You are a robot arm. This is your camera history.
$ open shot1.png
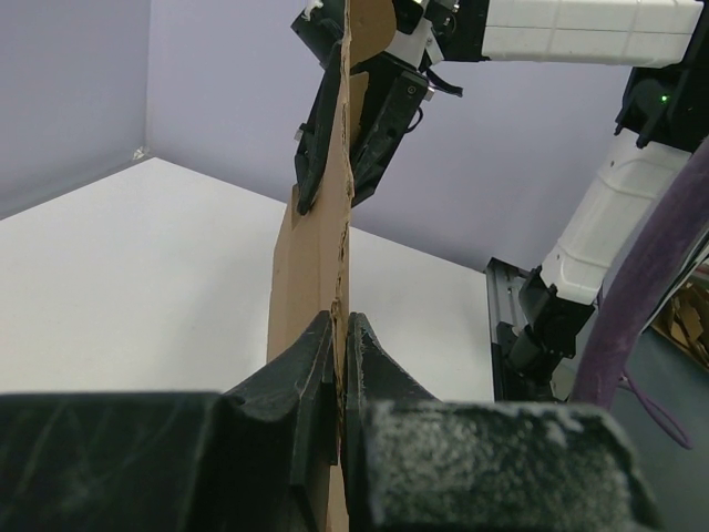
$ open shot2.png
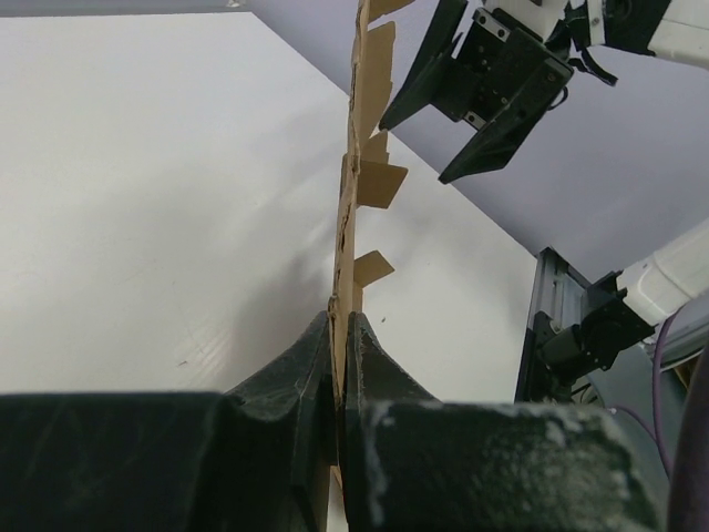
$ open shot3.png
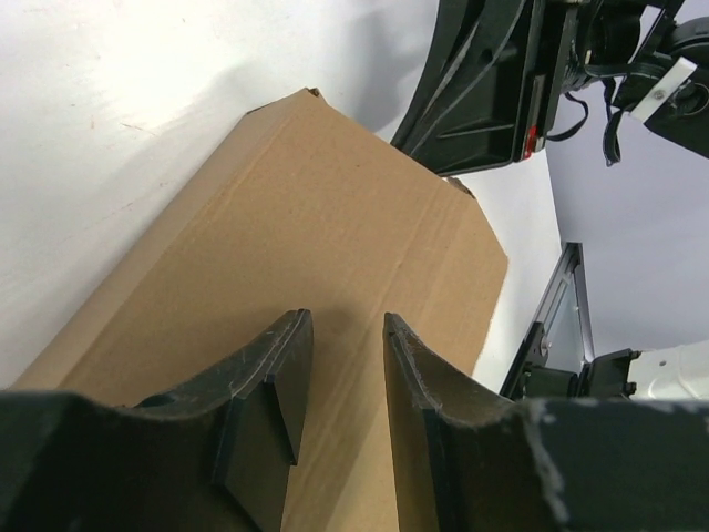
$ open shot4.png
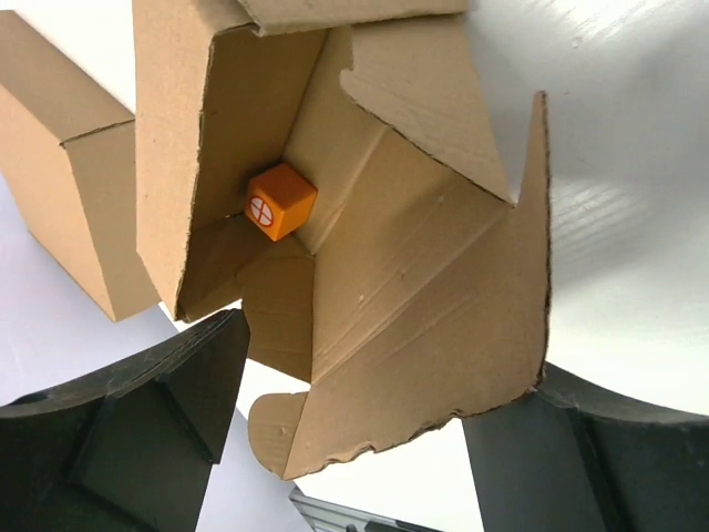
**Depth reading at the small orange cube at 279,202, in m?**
around 0.238 meters

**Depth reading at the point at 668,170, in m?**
around 0.146 meters

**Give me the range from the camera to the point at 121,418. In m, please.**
around 0.075 meters

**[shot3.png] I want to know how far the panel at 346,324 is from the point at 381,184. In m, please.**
around 0.064 meters

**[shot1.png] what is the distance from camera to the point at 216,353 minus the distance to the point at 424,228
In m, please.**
around -0.363 meters

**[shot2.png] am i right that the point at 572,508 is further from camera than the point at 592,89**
no

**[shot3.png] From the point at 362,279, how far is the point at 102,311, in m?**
around 0.093 meters

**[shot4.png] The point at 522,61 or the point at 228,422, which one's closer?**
the point at 228,422

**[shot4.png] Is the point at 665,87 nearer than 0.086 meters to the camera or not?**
no

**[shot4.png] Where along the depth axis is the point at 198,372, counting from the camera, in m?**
around 0.109 meters

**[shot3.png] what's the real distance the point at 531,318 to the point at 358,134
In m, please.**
around 0.484 meters

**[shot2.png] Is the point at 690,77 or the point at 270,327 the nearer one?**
the point at 270,327

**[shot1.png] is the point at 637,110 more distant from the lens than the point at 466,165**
no

